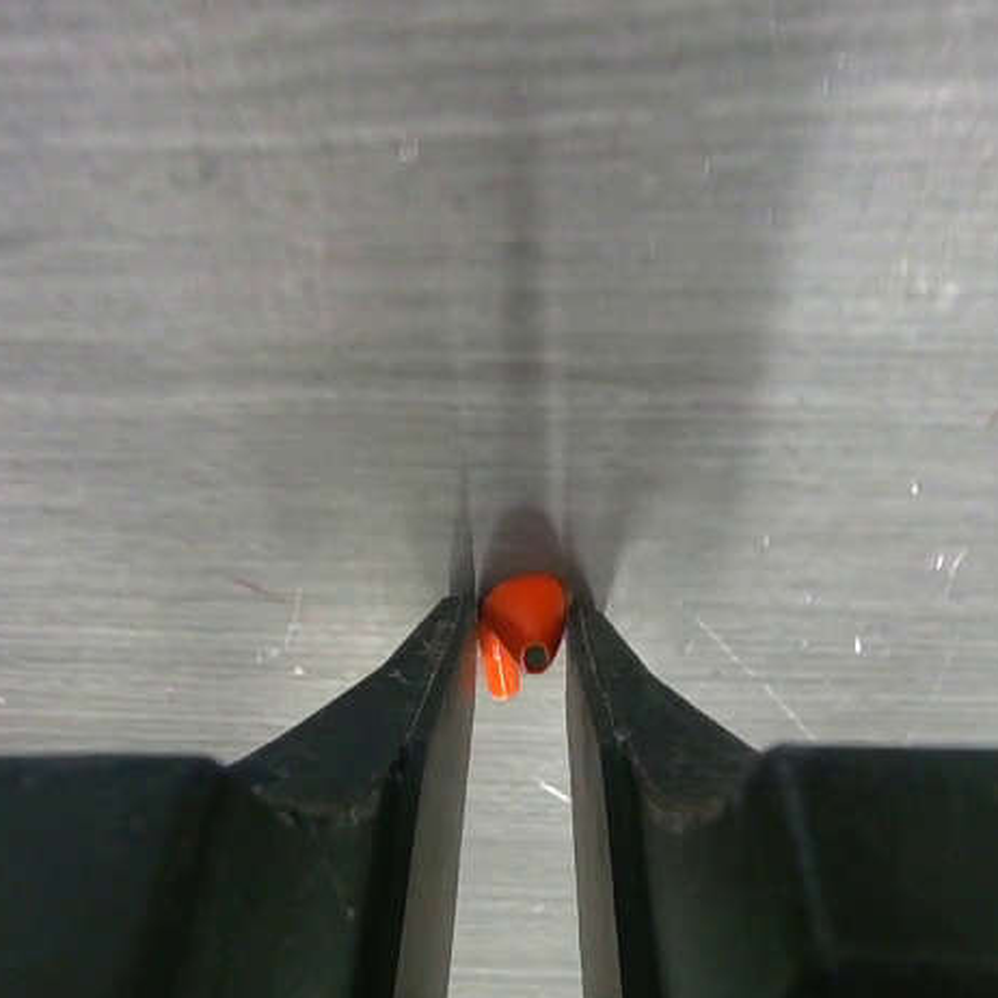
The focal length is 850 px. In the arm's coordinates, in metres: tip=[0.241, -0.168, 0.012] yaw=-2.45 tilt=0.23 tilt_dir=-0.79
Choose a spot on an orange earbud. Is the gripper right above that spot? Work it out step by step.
Orange earbud: at (528, 616)
Spot straight below the gripper: (514, 618)
Gap right in the image ≈ 0.002 m
Gap up in the image ≈ 0.006 m
Image right, in the arm's axes = (cos(yaw), sin(yaw)) = (cos(-2.45), sin(-2.45)) = (-0.770, -0.638)
Image up, in the arm's axes = (-sin(yaw), cos(yaw)) = (0.638, -0.770)
Move = gap right * image right + gap up * image up = 0.002 * (-0.770, -0.638) + 0.006 * (0.638, -0.770) = (0.002, -0.006) m
New position = tip + move = (0.241, -0.168) + (0.002, -0.006) = (0.243, -0.174) m
Length of the move = sqrt(0.002^2 + (-0.006)^2) = 0.006 m
Lined up (within 0.02 m)? 0.006 < 0.02, so yes
